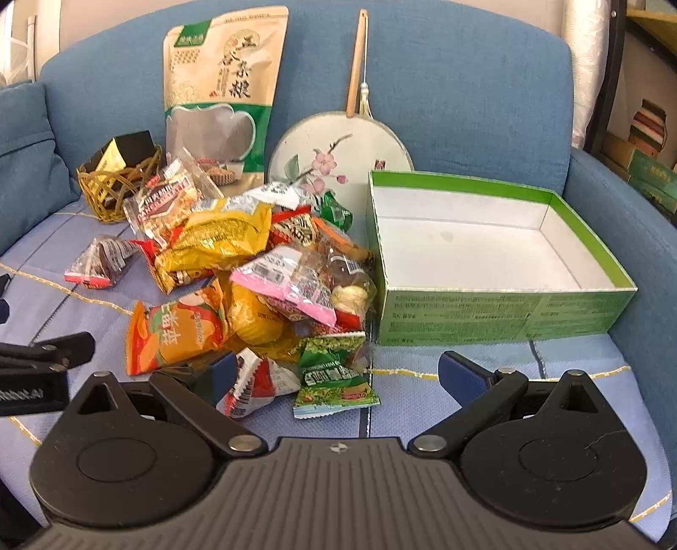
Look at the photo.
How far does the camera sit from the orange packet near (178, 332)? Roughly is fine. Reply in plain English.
In this image, the depth of the orange packet near (178, 332) is roughly 0.22 metres.
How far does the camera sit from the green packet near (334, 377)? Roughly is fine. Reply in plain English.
In this image, the depth of the green packet near (334, 377) is roughly 0.21 metres.
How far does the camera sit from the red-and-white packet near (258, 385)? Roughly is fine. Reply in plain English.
In this image, the depth of the red-and-white packet near (258, 385) is roughly 0.19 metres.
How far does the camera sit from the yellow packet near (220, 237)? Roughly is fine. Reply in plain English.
In this image, the depth of the yellow packet near (220, 237) is roughly 0.25 metres.
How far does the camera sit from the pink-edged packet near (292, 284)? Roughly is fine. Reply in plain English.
In this image, the depth of the pink-edged packet near (292, 284) is roughly 0.22 metres.
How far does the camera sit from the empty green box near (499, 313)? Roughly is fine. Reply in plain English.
In this image, the depth of the empty green box near (499, 313) is roughly 0.23 metres.
